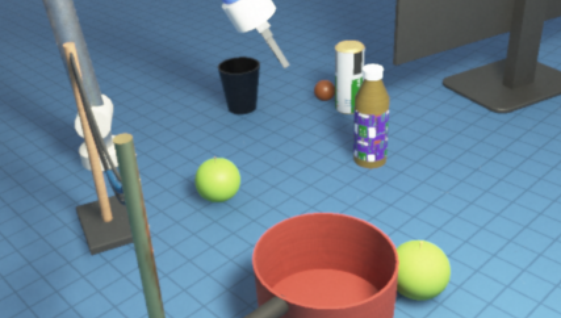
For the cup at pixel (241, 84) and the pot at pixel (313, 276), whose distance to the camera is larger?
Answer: The cup.
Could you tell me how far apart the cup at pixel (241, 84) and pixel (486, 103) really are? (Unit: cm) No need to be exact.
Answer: About 46cm.
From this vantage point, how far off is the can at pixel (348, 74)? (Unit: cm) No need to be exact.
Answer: About 121cm.
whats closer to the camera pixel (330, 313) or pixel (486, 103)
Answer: Pixel (330, 313).
